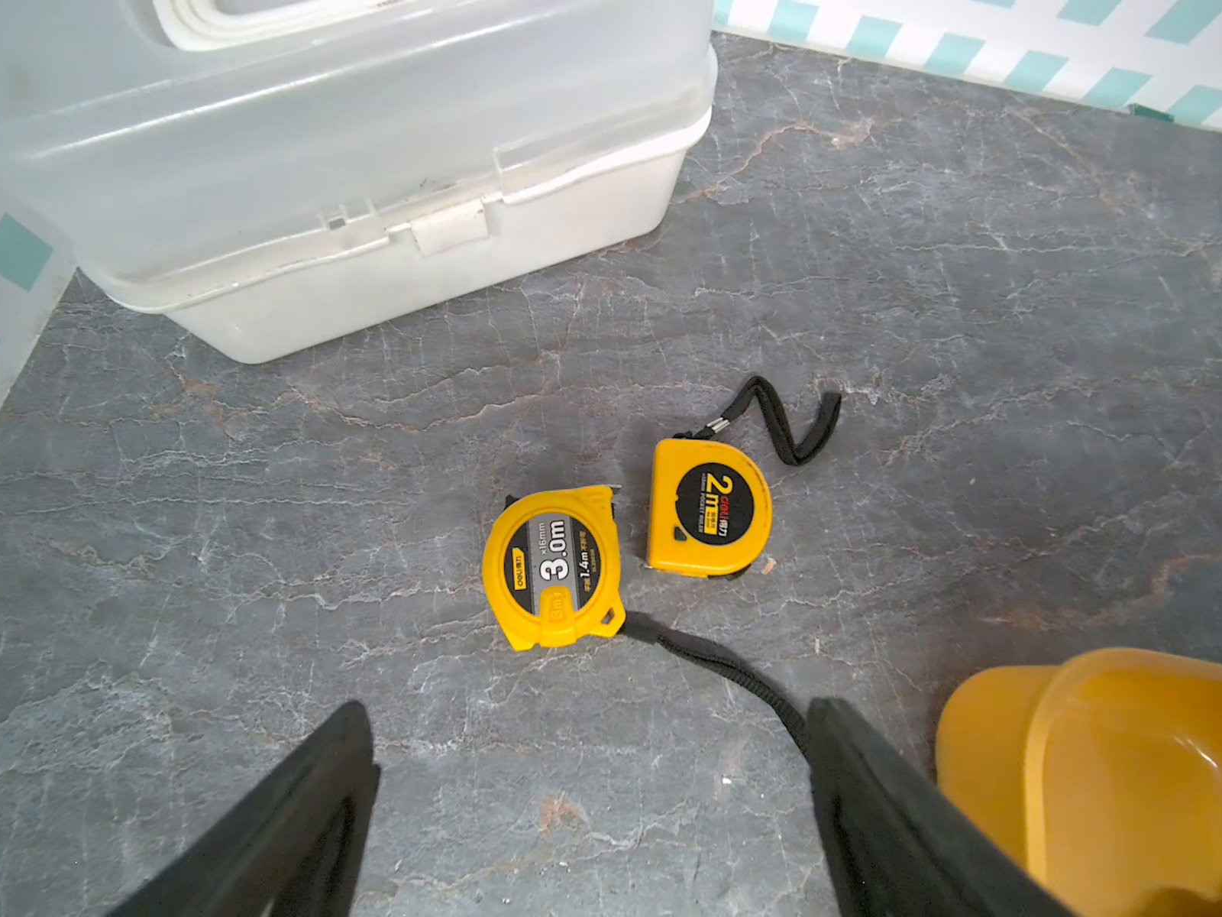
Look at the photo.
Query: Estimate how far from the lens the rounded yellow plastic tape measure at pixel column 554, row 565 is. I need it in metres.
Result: 0.211 metres.
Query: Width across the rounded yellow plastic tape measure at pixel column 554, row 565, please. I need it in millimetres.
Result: 57 millimetres.
